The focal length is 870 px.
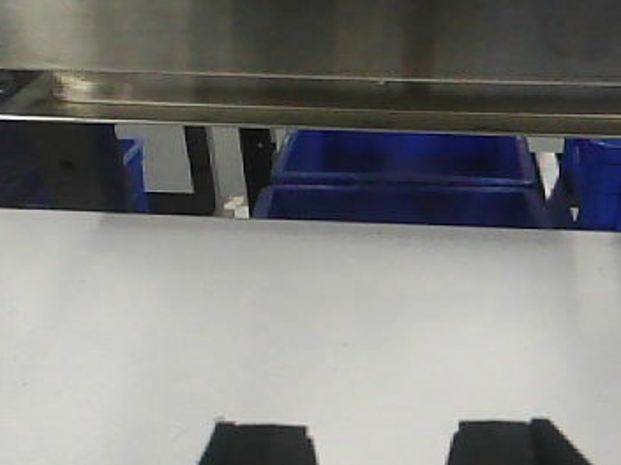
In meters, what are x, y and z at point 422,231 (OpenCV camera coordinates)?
(0.071, 0.000, 0.548)

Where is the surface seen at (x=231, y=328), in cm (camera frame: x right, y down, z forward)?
(-4.3, 5.3, 48.4)

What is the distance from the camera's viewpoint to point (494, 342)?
1.520 ft

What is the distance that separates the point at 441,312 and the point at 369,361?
0.056m

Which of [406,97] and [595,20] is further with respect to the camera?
[406,97]

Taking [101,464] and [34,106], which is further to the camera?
[34,106]

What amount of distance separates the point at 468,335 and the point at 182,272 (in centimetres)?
17.4

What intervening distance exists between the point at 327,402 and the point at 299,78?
0.615 ft

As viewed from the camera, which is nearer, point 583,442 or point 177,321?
point 583,442

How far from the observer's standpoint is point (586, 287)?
1.623 feet

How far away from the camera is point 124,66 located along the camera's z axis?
1.654 feet

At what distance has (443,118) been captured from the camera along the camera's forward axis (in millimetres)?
501

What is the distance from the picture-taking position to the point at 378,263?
52.3 cm

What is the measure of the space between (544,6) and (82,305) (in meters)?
0.302

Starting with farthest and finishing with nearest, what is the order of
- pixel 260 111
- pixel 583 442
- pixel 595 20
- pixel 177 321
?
pixel 260 111 > pixel 177 321 > pixel 595 20 > pixel 583 442

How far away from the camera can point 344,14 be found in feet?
1.542

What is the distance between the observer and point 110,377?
0.459 meters

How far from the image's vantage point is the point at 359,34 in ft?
1.555

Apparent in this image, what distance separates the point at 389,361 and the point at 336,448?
6.3cm

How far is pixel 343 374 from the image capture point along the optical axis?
0.451 meters

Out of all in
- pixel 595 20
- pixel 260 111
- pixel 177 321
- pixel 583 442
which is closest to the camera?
pixel 583 442

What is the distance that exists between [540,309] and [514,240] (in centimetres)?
6.5

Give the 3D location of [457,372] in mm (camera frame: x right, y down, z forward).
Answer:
(76, 73, 447)
